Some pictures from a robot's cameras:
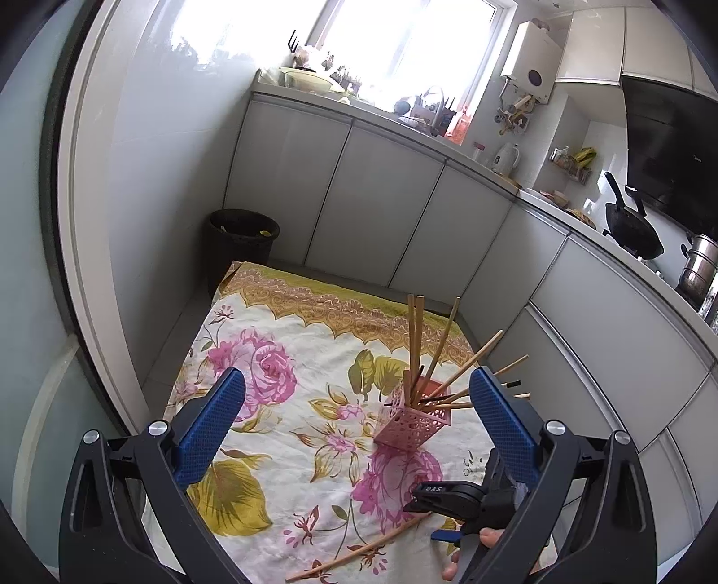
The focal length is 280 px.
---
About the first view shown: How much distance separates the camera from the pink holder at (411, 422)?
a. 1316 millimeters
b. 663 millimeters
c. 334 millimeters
c
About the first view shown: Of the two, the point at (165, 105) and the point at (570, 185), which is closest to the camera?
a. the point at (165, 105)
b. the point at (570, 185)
a
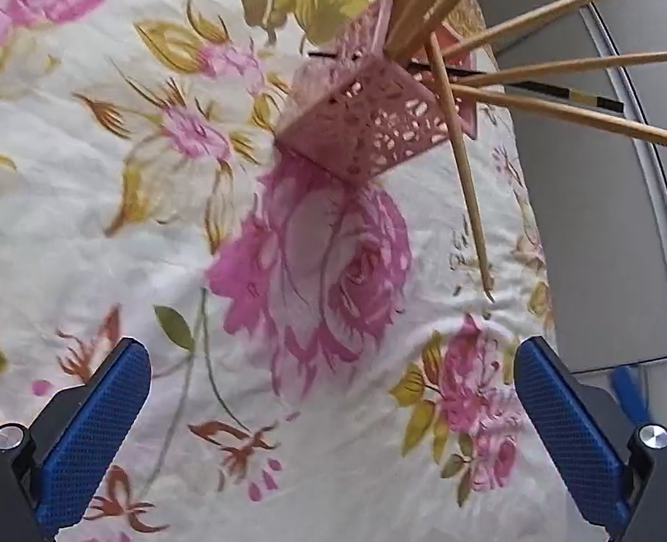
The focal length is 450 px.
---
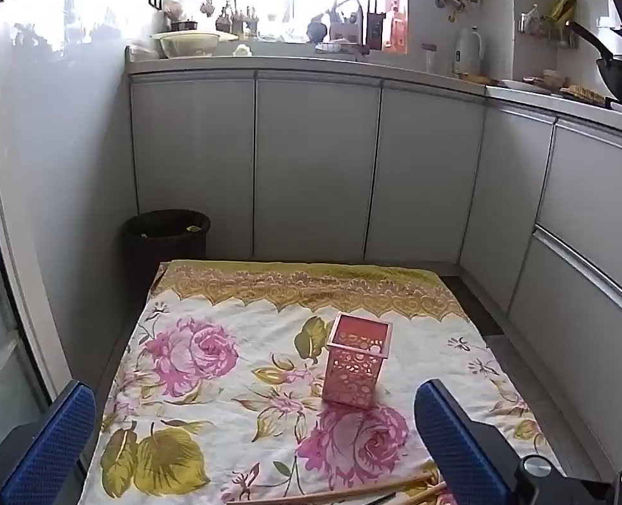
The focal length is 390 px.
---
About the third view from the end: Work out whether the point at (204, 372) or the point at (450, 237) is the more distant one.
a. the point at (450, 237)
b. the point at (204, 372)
a
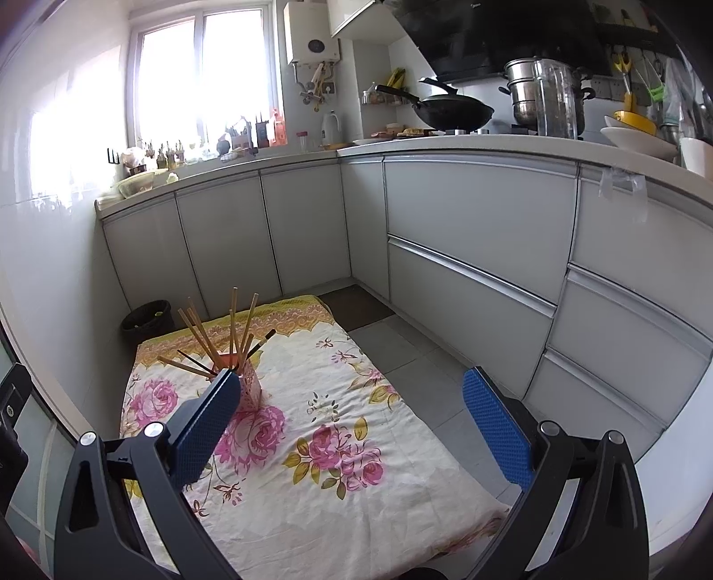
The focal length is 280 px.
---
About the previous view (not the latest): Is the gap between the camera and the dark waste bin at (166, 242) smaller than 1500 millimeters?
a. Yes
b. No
a
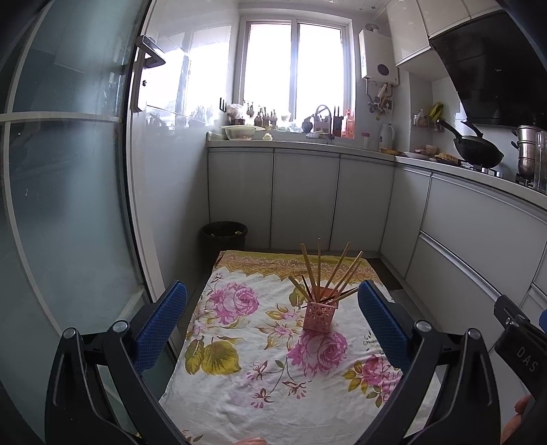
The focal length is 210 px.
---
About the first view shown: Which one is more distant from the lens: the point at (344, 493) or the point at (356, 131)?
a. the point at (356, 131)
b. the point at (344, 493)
a
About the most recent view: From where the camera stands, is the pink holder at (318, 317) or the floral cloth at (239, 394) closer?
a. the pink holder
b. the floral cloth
b
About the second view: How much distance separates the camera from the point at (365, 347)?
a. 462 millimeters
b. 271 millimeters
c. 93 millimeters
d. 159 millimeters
b
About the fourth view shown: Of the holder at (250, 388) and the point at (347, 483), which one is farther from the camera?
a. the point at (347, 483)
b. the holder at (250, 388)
b
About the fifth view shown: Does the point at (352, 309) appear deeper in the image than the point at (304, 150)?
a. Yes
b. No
b
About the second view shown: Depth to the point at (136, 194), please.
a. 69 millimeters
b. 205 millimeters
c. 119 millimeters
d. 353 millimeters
b
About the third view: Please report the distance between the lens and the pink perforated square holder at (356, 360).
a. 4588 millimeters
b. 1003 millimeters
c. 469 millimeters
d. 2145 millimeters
c
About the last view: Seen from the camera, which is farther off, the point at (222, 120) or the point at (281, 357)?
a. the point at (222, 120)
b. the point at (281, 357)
a
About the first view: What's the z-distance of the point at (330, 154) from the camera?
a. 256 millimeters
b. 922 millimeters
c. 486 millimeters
b
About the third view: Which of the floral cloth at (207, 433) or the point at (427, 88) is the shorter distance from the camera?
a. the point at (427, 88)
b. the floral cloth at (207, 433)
b
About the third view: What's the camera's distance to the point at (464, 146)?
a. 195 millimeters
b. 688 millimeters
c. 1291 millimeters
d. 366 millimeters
c
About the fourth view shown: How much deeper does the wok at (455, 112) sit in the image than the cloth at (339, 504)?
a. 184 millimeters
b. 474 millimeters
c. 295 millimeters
b
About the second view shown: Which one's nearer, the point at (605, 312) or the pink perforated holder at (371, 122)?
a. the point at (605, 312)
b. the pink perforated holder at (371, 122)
b
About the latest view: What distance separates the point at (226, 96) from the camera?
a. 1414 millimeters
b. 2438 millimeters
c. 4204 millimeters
a
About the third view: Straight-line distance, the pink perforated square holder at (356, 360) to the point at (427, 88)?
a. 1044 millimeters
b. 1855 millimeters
a
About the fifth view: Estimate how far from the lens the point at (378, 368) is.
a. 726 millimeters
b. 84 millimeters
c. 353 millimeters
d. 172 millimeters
c
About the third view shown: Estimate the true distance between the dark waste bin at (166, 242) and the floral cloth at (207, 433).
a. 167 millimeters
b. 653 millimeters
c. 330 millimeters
b
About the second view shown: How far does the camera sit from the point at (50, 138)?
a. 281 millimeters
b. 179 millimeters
b
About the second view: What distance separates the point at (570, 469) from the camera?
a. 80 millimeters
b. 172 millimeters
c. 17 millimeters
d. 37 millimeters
a
